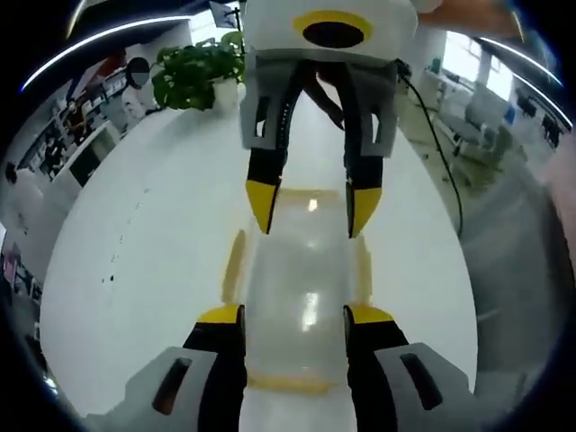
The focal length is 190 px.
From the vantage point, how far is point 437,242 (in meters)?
0.226

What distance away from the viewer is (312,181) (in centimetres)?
31.0

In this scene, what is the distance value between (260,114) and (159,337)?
0.913 feet

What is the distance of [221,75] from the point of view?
434 millimetres

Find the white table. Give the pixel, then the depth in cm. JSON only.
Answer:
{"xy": [144, 270], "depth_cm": 22.3}

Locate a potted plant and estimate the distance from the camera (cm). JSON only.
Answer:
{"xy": [193, 67], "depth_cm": 34.5}

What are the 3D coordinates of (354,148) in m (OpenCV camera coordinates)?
(0.039, -0.043, 0.114)

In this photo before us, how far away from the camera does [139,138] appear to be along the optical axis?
560 millimetres

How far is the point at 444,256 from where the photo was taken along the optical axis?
212 millimetres

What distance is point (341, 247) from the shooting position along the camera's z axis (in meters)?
0.238

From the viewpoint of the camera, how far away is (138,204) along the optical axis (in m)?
0.311

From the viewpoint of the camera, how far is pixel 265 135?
11.1 cm

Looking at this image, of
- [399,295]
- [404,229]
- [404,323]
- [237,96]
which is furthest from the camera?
[237,96]

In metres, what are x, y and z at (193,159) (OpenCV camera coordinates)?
(-0.227, -0.127, 0.380)

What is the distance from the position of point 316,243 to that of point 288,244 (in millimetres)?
36

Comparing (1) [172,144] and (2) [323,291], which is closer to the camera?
(2) [323,291]

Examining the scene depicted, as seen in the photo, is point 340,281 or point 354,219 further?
point 340,281

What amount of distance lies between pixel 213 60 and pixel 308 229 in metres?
0.534

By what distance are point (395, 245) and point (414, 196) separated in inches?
4.42

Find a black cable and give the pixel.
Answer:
(441, 153)

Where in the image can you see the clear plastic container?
(301, 279)
